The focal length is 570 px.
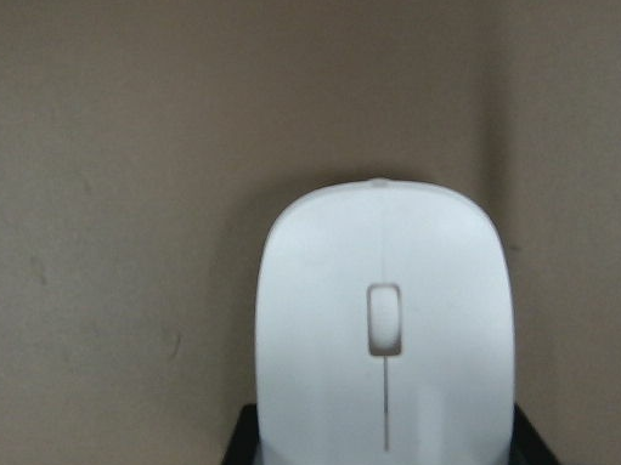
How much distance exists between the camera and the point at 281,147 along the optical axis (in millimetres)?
134

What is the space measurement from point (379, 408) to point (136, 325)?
67mm

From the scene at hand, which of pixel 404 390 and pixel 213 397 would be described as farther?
pixel 213 397

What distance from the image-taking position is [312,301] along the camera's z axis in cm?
12.6

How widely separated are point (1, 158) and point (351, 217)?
8.5 centimetres

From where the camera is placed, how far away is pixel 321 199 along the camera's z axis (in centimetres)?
12.5

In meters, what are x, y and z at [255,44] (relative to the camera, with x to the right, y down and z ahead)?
(-0.012, -0.042, 0.127)

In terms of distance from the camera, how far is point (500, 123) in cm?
12.9

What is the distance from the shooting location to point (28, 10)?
128 mm

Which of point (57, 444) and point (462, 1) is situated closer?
point (462, 1)

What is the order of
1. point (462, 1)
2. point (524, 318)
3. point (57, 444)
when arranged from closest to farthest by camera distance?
point (462, 1) → point (524, 318) → point (57, 444)

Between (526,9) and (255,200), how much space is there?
0.246ft

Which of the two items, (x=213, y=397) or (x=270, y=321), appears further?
(x=213, y=397)

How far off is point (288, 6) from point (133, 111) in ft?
0.142

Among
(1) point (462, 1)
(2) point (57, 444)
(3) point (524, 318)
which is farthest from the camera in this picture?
(2) point (57, 444)

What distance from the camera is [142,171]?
0.451 feet

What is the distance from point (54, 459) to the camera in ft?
0.540

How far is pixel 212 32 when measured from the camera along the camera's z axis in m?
0.127

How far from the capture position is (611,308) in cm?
14.1

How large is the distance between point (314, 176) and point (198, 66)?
0.036m

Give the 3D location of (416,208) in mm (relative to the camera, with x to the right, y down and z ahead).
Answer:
(23, -5, 124)

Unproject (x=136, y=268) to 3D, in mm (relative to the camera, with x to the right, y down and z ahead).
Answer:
(-44, 9, 145)

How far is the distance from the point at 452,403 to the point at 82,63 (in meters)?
0.114
